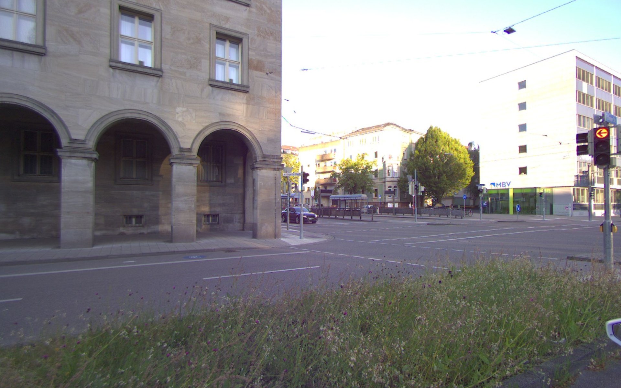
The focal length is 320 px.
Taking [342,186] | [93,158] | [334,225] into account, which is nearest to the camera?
[93,158]

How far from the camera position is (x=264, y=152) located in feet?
49.1

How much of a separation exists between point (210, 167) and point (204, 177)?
2.01 feet

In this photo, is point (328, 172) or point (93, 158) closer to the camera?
point (93, 158)

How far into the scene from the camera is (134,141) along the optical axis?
15.5m

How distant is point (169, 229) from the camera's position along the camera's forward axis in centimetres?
1322

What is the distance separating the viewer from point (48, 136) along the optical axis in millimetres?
13883

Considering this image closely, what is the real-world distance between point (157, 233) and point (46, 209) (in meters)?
4.44

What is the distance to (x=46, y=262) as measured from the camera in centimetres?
915

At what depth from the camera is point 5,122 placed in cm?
1297

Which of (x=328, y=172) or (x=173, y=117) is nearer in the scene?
(x=173, y=117)

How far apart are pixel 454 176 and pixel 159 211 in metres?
52.2

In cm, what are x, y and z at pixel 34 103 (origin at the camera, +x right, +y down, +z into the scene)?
(-942, -300, 1077)

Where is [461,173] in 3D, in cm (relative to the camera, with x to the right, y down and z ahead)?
(2603, -380, 5596)

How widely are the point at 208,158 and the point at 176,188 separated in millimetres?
4574

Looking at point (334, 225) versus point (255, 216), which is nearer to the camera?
point (255, 216)

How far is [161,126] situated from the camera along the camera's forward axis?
41.8ft

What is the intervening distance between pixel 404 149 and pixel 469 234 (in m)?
52.7

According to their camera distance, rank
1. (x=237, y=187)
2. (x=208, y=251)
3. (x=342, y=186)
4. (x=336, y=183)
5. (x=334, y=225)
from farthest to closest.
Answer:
(x=342, y=186)
(x=336, y=183)
(x=334, y=225)
(x=237, y=187)
(x=208, y=251)

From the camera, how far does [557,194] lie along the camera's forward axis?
46.8 metres

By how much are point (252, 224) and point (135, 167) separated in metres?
6.41

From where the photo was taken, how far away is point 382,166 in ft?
210

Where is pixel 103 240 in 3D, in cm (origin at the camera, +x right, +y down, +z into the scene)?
(-831, 167, 1260)
